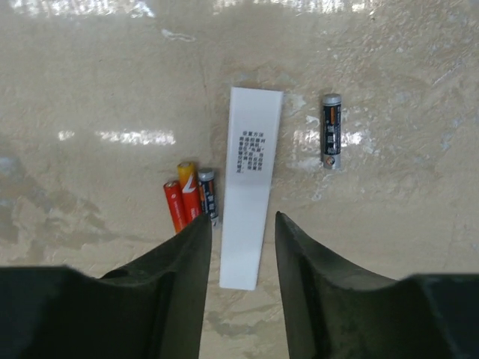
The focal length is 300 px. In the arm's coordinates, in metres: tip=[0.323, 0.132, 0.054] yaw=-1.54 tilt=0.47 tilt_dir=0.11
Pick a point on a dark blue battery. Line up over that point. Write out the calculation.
Dark blue battery: pixel (205, 173)
Going straight down, the gripper lands at: (245, 186)
Error right in the picture ≈ -0.025 m
Error up in the picture ≈ 0.010 m
Picture right, in the arm's axes = (cos(yaw), sin(yaw)) = (cos(-1.54), sin(-1.54)) = (0.031, -1.000)
Picture up, in the arm's axes = (-sin(yaw), cos(yaw)) = (1.000, 0.031)
Move = error right × picture right + error up × picture up = -0.025 × (0.031, -1.000) + 0.010 × (1.000, 0.031) = (0.009, 0.025) m
New position = tip + move = (0.323, 0.132) + (0.009, 0.025) = (0.332, 0.157) m
Length of the move = √(0.009² + 0.025²) = 0.027 m
Already lined up (within 0.02 m)? 0.027 ≥ 0.02, so no
